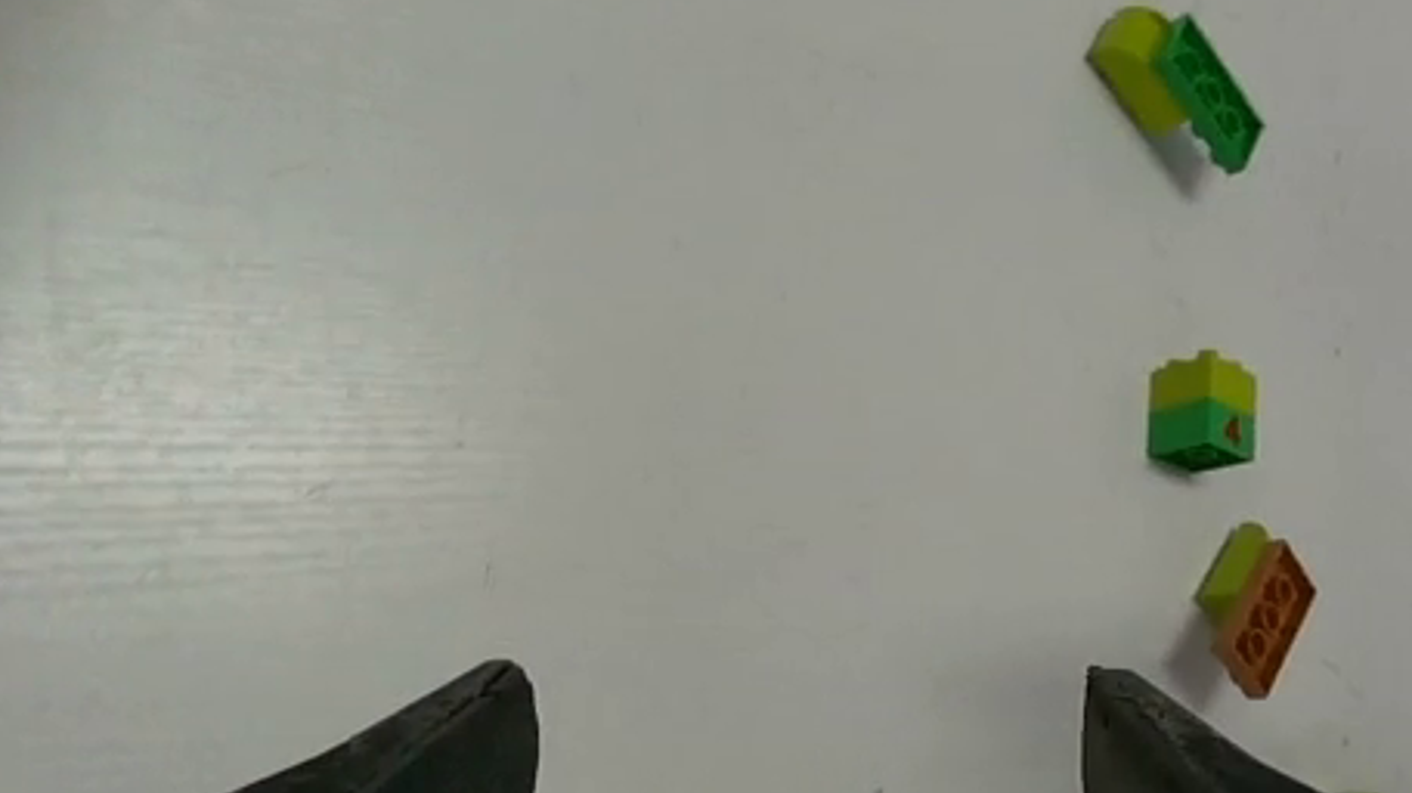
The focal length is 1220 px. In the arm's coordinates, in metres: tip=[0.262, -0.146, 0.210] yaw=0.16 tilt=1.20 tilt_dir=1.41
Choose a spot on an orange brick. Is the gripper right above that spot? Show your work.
Orange brick: pixel (1258, 630)
Where the gripper would land: (319, 746)
Gap right in the image ≈ 0.352 m
Gap up in the image ≈ 0.059 m
Image right, in the arm's axes = (cos(yaw), sin(yaw)) = (cos(0.16), sin(0.16)) = (0.987, 0.159)
Image up, in the arm's axes = (-sin(yaw), cos(yaw)) = (-0.159, 0.987)
Move = gap right * image right + gap up * image up = 0.352 * (0.987, 0.159) + 0.059 * (-0.159, 0.987) = (0.338, 0.114) m
Target = tip + move = (0.262, -0.146) + (0.338, 0.114) = (0.600, -0.032) m
Length of the move = sqrt(0.338^2 + 0.114^2) = 0.357 m
Lined up (within 0.02 m)? 0.357 >= 0.02, so no
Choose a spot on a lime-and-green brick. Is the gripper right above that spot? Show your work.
Lime-and-green brick: pixel (1246, 543)
Where the gripper would land: (319, 746)
Gap right in the image ≈ 0.371 m
Gap up in the image ≈ 0.100 m
Image right, in the arm's axes = (cos(yaw), sin(yaw)) = (cos(0.16), sin(0.16)) = (0.987, 0.159)
Image up, in the arm's axes = (-sin(yaw), cos(yaw)) = (-0.159, 0.987)
Move = gap right * image right + gap up * image up = 0.371 * (0.987, 0.159) + 0.100 * (-0.159, 0.987) = (0.350, 0.158) m
Target = tip + move = (0.262, -0.146) + (0.350, 0.158) = (0.612, 0.012) m
Length of the move = sqrt(0.350^2 + 0.158^2) = 0.384 m
Lined up (within 0.02 m)? 0.384 >= 0.02, so no
